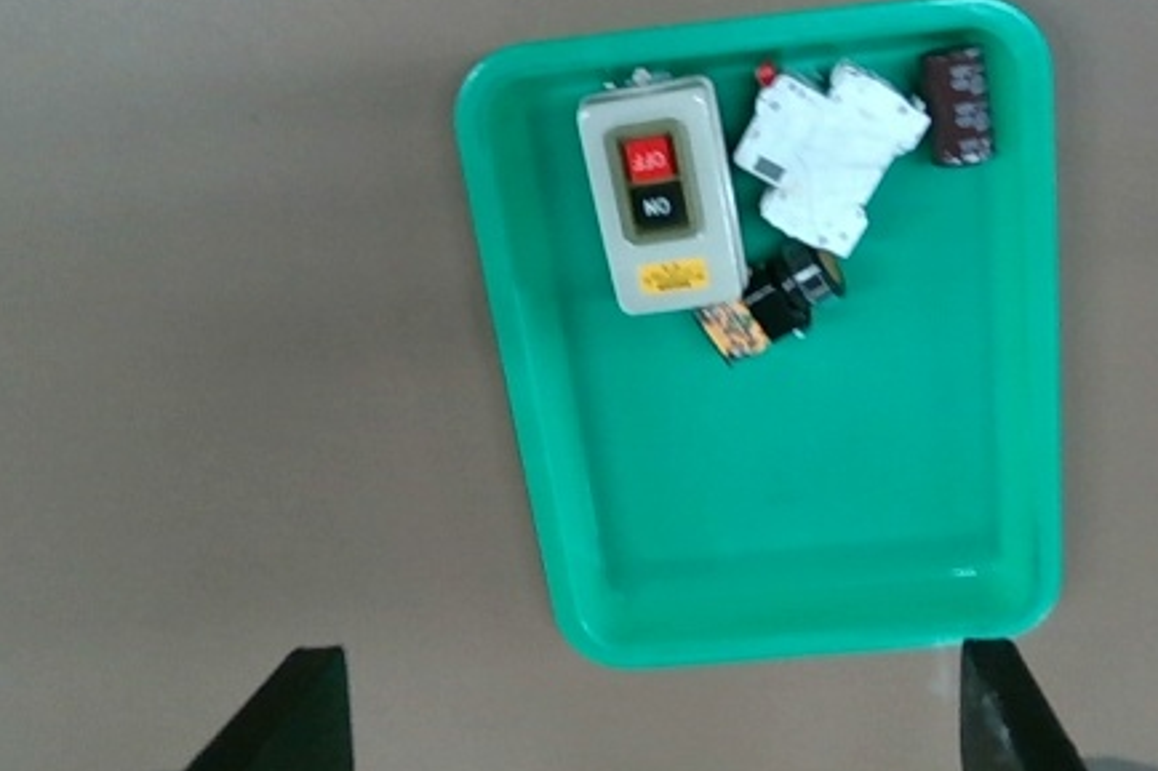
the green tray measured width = 10.4 inches
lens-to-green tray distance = 22.0 inches
